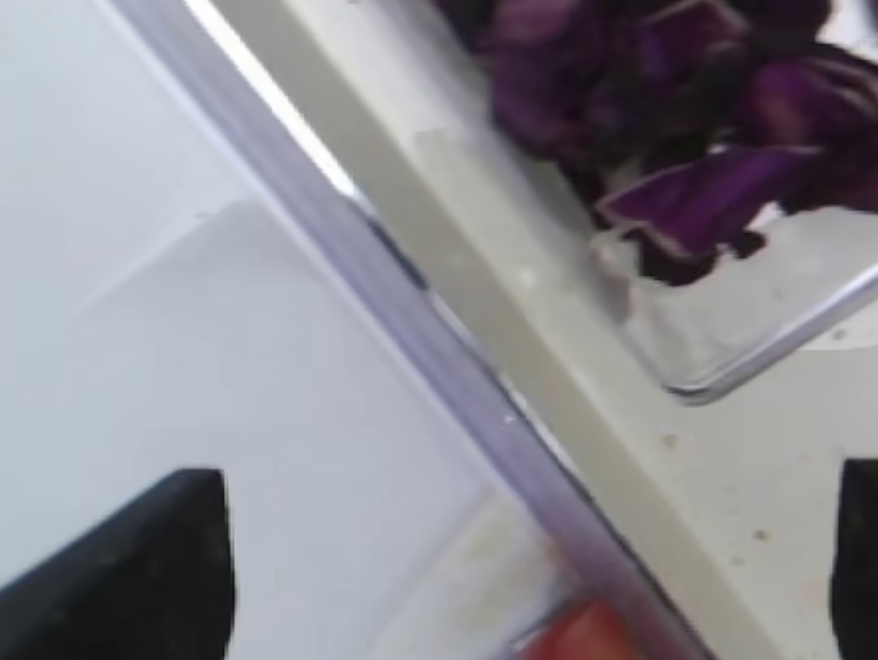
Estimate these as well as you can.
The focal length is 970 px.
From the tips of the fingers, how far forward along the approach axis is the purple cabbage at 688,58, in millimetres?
Around 85 millimetres.
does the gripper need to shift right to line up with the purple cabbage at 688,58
Yes.
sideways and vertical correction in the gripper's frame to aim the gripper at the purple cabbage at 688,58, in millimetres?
Right by 30 millimetres / up by 47 millimetres.
